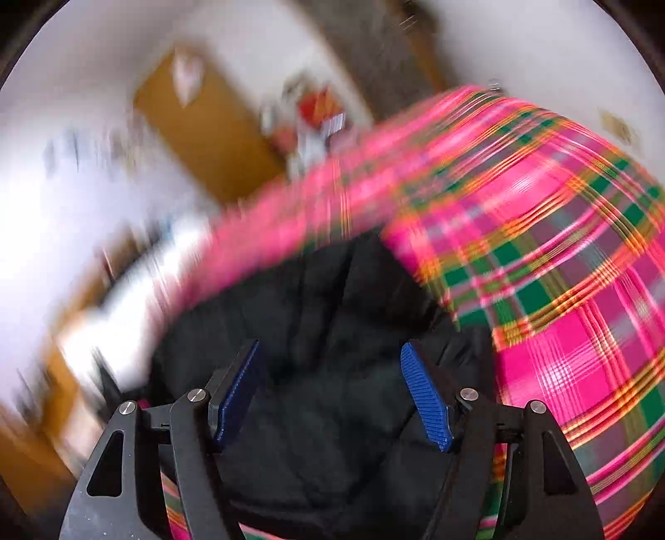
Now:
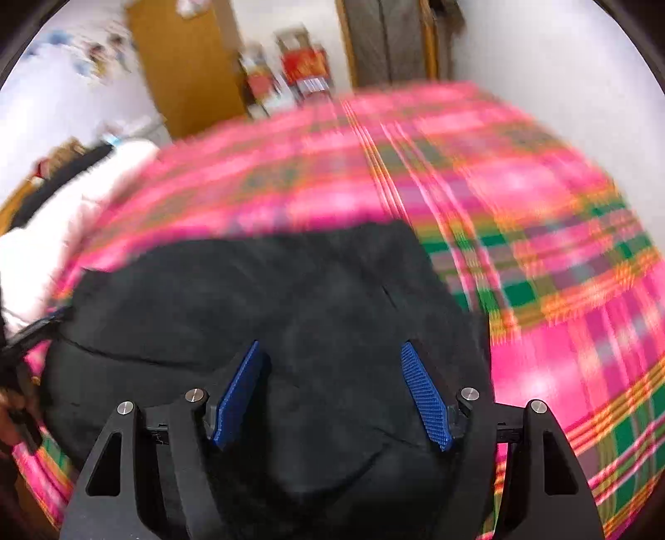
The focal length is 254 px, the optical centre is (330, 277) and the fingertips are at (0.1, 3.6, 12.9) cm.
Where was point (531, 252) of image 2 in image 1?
[539, 249]
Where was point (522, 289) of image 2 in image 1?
[534, 289]
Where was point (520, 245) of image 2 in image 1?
[528, 246]
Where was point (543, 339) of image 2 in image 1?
[557, 330]
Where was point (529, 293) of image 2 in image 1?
[541, 291]
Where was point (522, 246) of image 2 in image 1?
[530, 247]
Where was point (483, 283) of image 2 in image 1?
[498, 293]
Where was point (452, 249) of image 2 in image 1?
[468, 270]
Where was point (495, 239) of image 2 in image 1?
[505, 248]
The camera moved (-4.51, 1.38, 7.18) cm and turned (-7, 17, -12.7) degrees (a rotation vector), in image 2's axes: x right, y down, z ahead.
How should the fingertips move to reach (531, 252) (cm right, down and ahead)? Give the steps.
Match in image 1: (539, 249)
Lens distortion: large, but it has little effect on this depth
Corrected for the turn = (539, 249) rotated by (7, -17, 12.7) degrees = (440, 257)
Disparity in x = 440 - 531 = -91 px
Pixels from centre = 440 - 330 = 110 px
Depth = (focal length * move right - pixels from centre * move ahead) / disparity = (254 * (-4.51) - 110 * 7.18) / (-91) = (-1145.54 - 789.8) / (-91) = -1935.34 / (-91) = 21.3 cm
Right of the camera ~ 22.1 cm
Down from the camera ~ -2.7 cm
From the fingertips = (right, down, depth) - fingertips = (22.1, -2.7, 21.3) - (0.1, 3.6, 12.9) = (22.0, -6.3, 8.4) cm
Would closing now pinch that exact spot? no
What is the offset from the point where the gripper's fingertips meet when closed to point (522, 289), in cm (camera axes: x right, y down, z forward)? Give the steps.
Match in image 1: (534, 289)
Lens distortion: large, but it has little effect on this depth
Corrected for the turn = (534, 289) rotated by (7, -17, 12.7) degrees = (428, 288)
Disparity in x = 428 - 522 = -94 px
Pixels from centre = 428 - 330 = 98 px
Depth = (focal length * move right - pixels from centre * move ahead) / disparity = (254 * (-4.51) - 98 * 7.18) / (-94) = (-1145.54 - 703.64) / (-94) = -1849.18 / (-94) = 19.7 cm
Right of the camera ~ 18.9 cm
Down from the camera ~ 1.2 cm
From the fingertips = (right, down, depth) - fingertips = (18.9, 1.2, 19.7) - (0.1, 3.6, 12.9) = (18.8, -2.4, 6.8) cm
Would closing now pinch that exact spot? no
